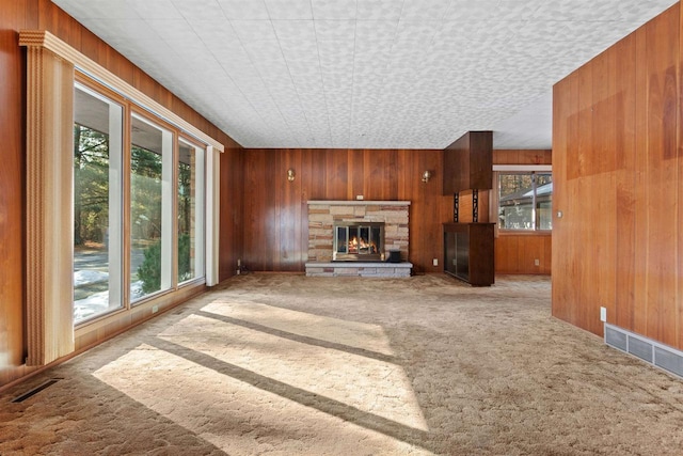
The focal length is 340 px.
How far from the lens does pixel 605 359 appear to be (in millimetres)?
2727

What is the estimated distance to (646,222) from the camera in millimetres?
2754

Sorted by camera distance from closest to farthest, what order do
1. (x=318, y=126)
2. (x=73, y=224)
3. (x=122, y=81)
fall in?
(x=73, y=224), (x=122, y=81), (x=318, y=126)

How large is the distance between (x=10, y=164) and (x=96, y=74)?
1122 mm

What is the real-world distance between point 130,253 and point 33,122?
5.07ft

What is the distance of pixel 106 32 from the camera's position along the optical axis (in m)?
2.96

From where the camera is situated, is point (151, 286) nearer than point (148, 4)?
No

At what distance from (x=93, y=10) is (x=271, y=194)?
4918 millimetres

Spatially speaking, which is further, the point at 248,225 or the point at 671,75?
the point at 248,225

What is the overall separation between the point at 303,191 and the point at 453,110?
361cm

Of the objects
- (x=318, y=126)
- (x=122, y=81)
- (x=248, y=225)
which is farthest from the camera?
(x=248, y=225)

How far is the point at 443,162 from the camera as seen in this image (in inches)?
294

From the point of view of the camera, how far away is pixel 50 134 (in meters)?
2.42

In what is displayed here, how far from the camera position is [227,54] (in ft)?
11.0

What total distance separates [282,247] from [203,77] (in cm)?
416

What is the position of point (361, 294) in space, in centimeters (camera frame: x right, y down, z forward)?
(30, 102, 530)

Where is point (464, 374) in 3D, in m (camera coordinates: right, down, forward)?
(0.87, 1.03, 2.43)

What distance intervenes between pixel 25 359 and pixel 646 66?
5093 mm

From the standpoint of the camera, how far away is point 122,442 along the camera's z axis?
165 centimetres

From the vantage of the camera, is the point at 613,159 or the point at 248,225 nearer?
the point at 613,159

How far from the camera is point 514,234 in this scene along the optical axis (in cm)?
745

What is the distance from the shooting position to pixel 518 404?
202cm

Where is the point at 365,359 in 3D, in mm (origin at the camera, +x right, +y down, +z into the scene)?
(189, 1031, 2709)
